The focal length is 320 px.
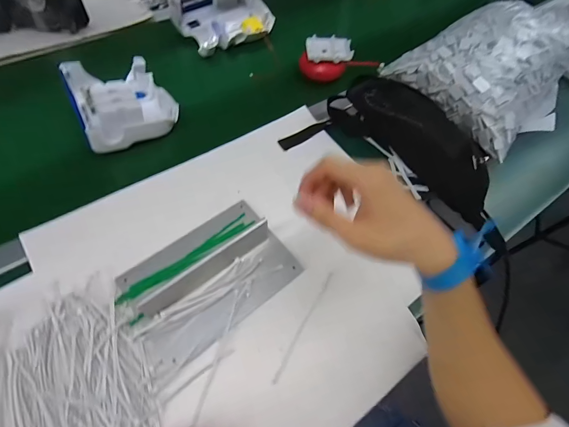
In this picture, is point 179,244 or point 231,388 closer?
point 231,388

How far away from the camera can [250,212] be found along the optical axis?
468 mm

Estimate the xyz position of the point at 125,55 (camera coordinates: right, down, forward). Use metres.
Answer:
(-0.329, -0.328, 0.662)

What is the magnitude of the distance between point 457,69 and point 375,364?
48.3 centimetres

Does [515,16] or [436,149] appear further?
[515,16]

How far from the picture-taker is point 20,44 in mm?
684

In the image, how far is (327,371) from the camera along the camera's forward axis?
0.408 meters

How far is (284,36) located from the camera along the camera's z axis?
964mm

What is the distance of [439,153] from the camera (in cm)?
48.2

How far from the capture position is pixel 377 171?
270mm

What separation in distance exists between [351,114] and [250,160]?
20.4cm

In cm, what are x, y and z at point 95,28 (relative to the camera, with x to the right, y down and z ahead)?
(-41.0, -40.1, 69.3)

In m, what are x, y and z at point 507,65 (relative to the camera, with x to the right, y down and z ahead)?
(0.367, -0.243, 0.525)

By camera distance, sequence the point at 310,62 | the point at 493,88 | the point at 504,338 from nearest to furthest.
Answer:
1. the point at 493,88
2. the point at 310,62
3. the point at 504,338

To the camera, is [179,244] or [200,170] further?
[200,170]

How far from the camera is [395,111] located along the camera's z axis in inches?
20.49

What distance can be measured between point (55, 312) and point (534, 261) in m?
1.398

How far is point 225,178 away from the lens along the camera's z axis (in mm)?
558

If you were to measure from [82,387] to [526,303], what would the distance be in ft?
4.803

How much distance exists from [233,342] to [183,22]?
0.645 metres

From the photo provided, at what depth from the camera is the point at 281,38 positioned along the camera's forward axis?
0.962 meters

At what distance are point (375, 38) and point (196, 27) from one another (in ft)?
2.208

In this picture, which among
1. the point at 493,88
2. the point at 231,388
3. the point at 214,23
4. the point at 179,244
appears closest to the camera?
the point at 231,388
